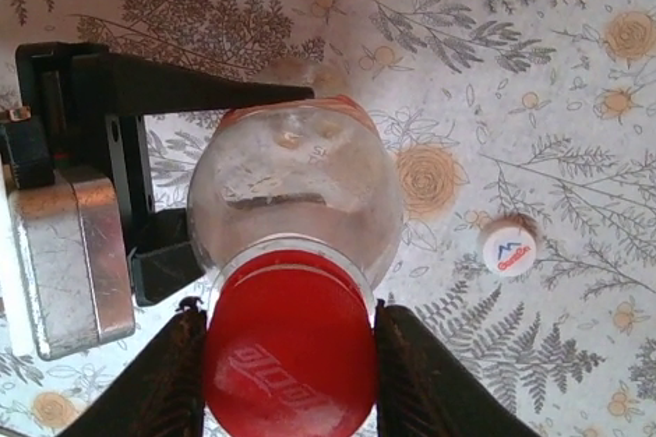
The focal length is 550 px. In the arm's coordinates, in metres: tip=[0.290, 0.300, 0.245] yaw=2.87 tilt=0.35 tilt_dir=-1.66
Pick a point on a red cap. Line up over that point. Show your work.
Red cap: at (289, 374)
Spot straight below the gripper: (289, 336)
Gap right in the image ≈ 0.000 m
Gap up in the image ≈ -0.001 m
Image right, in the arm's axes = (cos(yaw), sin(yaw)) = (cos(2.87), sin(2.87)) = (-0.963, 0.268)
Image up, in the arm's axes = (-sin(yaw), cos(yaw)) = (-0.268, -0.963)
Move = gap right × image right + gap up × image up = 0.000 × (-0.963, 0.268) + (-0.001) × (-0.268, -0.963) = (0.000, 0.001) m
New position = tip + move = (0.290, 0.300) + (0.000, 0.001) = (0.290, 0.301) m
Length of the move = √(0.000² + 0.001²) = 0.001 m
Lined up to begin with (within 0.02 m)? 0.001 < 0.02, so yes
